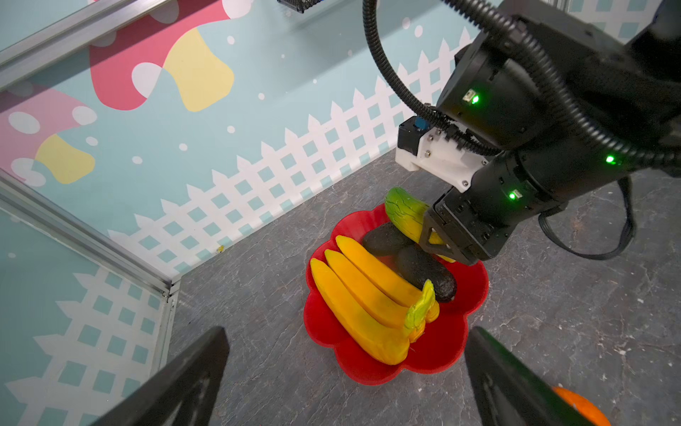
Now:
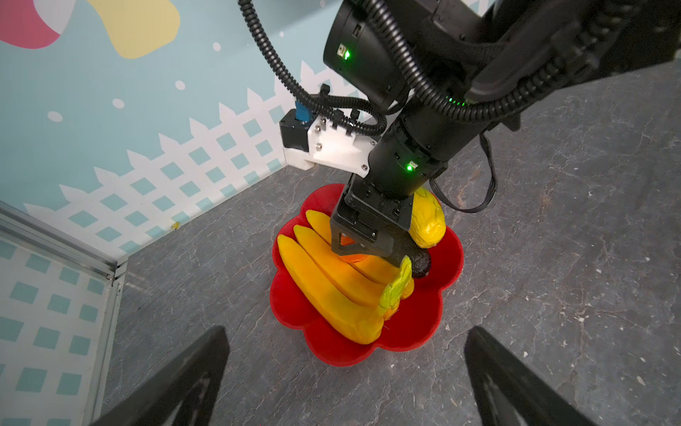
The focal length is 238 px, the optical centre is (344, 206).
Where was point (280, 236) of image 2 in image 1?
[312, 260]
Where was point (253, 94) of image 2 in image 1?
[289, 132]
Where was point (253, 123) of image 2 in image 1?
[289, 157]
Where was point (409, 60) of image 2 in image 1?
moved
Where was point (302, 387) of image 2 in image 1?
[332, 405]
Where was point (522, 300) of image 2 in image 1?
[554, 329]
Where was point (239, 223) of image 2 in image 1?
[275, 247]
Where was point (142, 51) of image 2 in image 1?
[203, 105]
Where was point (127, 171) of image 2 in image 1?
[185, 201]
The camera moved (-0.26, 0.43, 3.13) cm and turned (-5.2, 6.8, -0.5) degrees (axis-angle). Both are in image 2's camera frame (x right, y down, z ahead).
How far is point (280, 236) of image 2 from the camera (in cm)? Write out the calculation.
Match in image 1: (312, 260)
Lens distortion: small
Corrected for the turn = (312, 260) rotated by (5.2, -6.8, 0.5) degrees = (283, 238)
Shift in x = 283 − 280 = 3 px, too small to triangulate
Estimated depth ≈ 34.2 cm
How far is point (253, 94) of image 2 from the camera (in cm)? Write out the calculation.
Match in image 1: (289, 132)
Lens distortion: small, but non-square pixels can throw off triangulation
Estimated depth ≈ 47.2 cm
